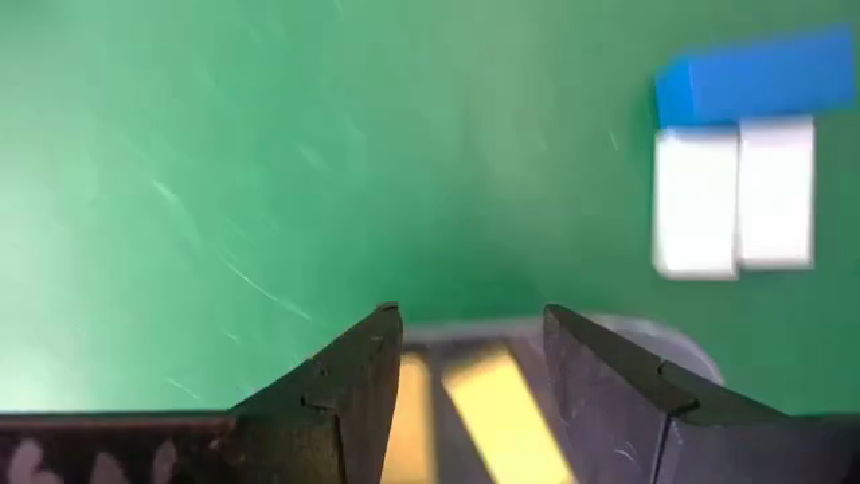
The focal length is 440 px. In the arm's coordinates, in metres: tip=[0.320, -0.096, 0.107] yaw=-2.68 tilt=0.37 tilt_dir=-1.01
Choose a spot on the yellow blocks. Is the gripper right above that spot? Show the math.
Yellow blocks: at (496, 406)
Going straight down, the gripper lands at: (464, 288)
Gap right in the picture ≈ 0.013 m
Gap up in the picture ≈ -0.046 m
Picture right, in the arm's axes = (cos(yaw), sin(yaw)) = (cos(-2.68), sin(-2.68)) = (-0.895, -0.445)
Picture up, in the arm's axes = (-sin(yaw), cos(yaw)) = (0.445, -0.895)
Move = gap right × picture right + gap up × picture up = 0.013 × (-0.895, -0.445) + (-0.046) × (0.445, -0.895) = (-0.032, 0.035) m
New position = tip + move = (0.320, -0.096) + (-0.032, 0.035) = (0.288, -0.061) m
Distance to move = √((-0.032)² + 0.035²) = 0.047 m
Lined up (within 0.02 m)? 0.047 ≥ 0.02, so no
